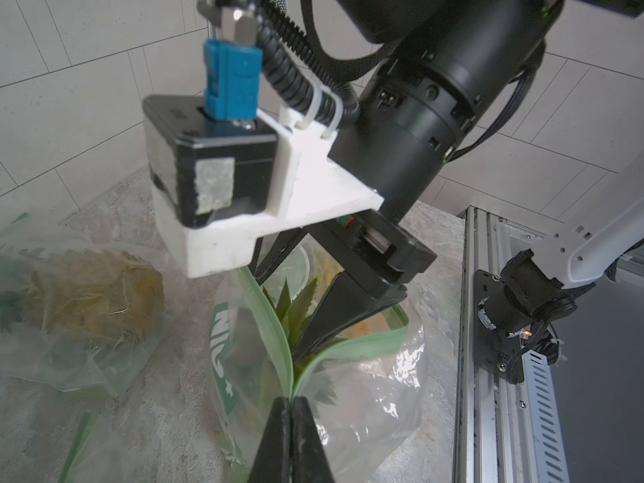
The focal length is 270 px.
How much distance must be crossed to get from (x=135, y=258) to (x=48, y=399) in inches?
7.03

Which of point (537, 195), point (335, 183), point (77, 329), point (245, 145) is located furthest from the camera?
point (537, 195)

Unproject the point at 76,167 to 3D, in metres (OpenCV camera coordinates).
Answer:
(-0.447, -0.127, 0.449)

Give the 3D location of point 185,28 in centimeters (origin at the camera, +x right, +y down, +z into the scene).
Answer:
(-29.9, -43.3, 57.5)

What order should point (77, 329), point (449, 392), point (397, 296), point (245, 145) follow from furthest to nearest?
point (449, 392) → point (77, 329) → point (397, 296) → point (245, 145)

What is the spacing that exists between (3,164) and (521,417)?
0.826 metres

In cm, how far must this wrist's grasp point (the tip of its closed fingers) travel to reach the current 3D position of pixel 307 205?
6.7

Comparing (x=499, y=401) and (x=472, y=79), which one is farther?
(x=499, y=401)

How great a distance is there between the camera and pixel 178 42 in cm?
56.7

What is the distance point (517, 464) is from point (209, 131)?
0.505m

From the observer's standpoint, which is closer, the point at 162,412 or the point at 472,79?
the point at 472,79

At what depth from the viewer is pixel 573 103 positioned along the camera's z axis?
0.552 m

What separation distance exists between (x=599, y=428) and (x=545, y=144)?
0.472m

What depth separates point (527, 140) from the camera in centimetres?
60.6

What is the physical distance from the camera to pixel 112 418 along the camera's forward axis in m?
0.280

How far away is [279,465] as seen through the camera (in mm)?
60

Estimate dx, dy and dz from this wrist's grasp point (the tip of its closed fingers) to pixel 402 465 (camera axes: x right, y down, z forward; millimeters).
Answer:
(108, 206, 242)

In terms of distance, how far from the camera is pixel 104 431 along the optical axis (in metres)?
0.270

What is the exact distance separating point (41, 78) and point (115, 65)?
124 mm

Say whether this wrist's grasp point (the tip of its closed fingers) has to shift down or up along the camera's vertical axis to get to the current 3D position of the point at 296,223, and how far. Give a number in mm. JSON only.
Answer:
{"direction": "up", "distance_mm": 60}

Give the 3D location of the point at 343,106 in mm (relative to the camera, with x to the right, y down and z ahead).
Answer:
(7, -46, 103)

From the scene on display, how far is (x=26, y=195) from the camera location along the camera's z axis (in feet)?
1.285

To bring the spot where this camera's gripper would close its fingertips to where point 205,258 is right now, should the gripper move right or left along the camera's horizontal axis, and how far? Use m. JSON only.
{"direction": "left", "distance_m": 0.027}

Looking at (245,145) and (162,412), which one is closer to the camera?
(245,145)

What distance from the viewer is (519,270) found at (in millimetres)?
425

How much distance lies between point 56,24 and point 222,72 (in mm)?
531

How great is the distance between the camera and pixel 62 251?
0.299 meters
